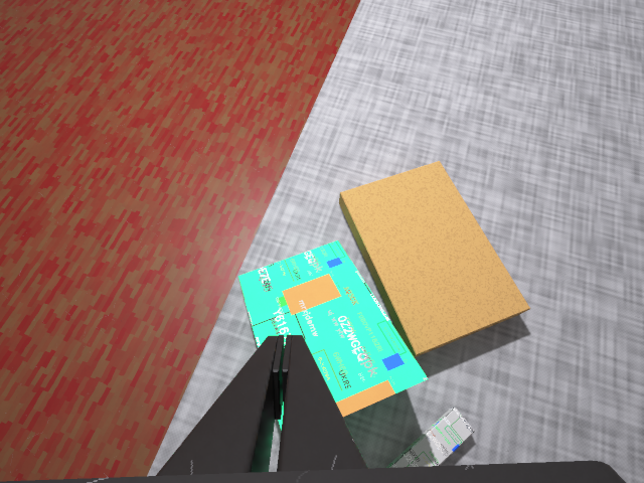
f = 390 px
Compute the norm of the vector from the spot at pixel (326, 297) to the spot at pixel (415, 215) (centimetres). 11.6cm
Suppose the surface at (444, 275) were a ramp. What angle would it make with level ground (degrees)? 0°
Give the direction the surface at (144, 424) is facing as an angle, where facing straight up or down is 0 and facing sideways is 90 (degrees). 0°
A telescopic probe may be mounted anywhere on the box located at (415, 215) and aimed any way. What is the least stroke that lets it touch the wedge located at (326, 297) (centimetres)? 1.4cm
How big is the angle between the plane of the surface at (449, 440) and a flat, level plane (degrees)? 0°
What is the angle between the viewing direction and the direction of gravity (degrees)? 25°
